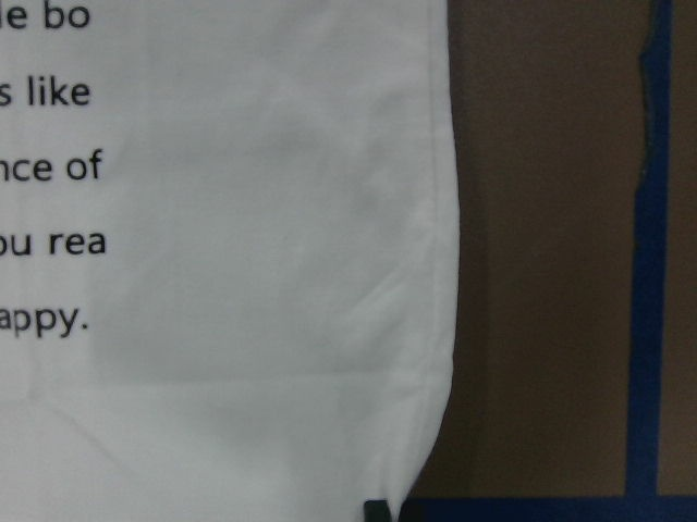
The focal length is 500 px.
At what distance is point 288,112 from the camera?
0.497 ft

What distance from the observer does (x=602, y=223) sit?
155 mm

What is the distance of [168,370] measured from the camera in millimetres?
155

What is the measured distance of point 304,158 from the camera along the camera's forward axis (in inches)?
5.99

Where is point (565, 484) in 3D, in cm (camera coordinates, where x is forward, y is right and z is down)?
(15.9, 6.8, 7.1)

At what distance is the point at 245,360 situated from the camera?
155 mm

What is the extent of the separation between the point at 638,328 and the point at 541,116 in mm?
73

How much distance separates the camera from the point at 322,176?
15.3 cm

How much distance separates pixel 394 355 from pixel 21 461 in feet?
0.396

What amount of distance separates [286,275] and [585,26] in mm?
118

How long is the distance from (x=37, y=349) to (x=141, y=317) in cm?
3.3

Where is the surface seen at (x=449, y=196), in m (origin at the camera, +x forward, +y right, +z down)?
(0.153, 0.030, -0.019)

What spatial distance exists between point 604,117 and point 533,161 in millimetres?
25

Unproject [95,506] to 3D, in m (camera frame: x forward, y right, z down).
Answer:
(0.156, -0.079, 0.077)

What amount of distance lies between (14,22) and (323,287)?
0.122 meters

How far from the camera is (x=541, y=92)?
0.502ft

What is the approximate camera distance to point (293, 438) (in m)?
0.155

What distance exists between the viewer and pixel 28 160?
15.1cm
